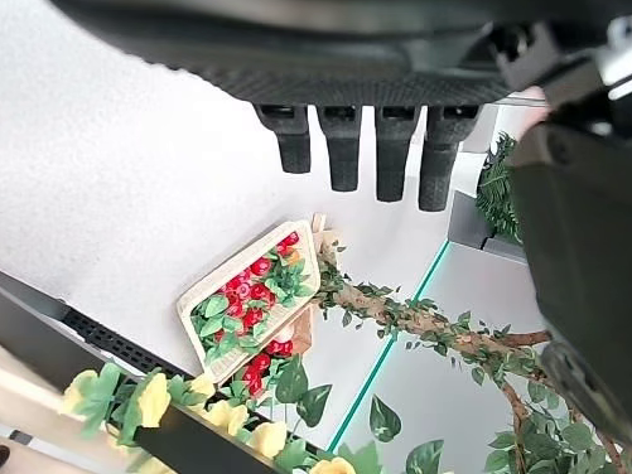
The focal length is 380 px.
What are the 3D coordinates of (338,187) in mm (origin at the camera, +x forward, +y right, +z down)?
(182, 12, -24)

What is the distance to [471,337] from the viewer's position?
100.2cm

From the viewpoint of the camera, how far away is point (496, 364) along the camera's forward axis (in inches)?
38.22

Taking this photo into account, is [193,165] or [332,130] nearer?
[332,130]

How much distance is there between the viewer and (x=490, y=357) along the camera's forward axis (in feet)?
3.21

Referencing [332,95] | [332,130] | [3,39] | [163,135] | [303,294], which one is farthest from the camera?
[303,294]

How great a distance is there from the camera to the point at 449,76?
6.2 centimetres

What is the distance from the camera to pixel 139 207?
821 millimetres

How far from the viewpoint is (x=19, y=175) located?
2.099 feet

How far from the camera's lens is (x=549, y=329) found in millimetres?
87

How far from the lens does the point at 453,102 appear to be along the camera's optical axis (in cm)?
7.6

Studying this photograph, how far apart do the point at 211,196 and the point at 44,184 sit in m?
0.34

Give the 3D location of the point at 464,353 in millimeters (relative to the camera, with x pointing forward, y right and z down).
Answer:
(1013, 409, 318)

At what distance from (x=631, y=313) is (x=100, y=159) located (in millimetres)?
812

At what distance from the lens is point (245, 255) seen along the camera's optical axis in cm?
105.0

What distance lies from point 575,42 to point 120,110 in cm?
80.8

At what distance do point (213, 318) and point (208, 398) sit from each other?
0.65 m

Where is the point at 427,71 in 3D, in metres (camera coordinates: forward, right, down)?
(0.061, 0.018, -0.028)

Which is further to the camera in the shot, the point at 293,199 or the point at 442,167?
the point at 293,199

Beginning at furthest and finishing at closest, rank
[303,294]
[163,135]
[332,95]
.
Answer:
[303,294], [163,135], [332,95]

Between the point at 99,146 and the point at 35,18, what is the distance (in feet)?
0.67

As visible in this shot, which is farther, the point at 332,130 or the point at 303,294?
the point at 303,294

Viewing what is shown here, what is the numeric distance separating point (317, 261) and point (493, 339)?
1.884 feet
